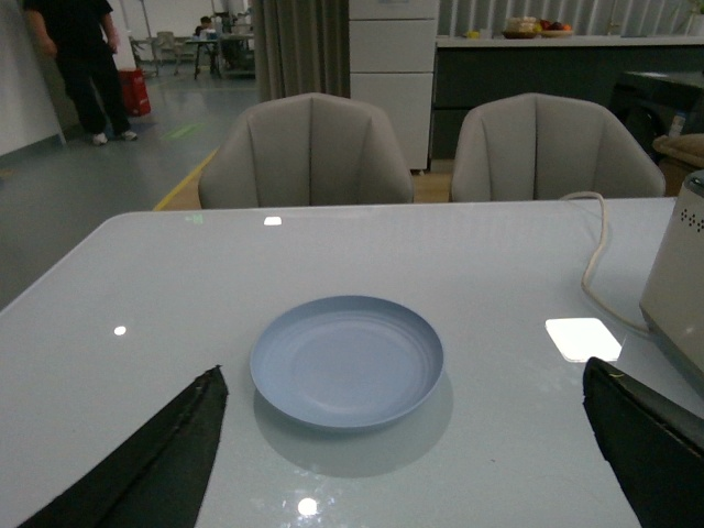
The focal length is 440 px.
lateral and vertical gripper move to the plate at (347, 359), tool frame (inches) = left: 0.5, down: 9.8
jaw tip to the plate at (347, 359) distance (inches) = 14.9
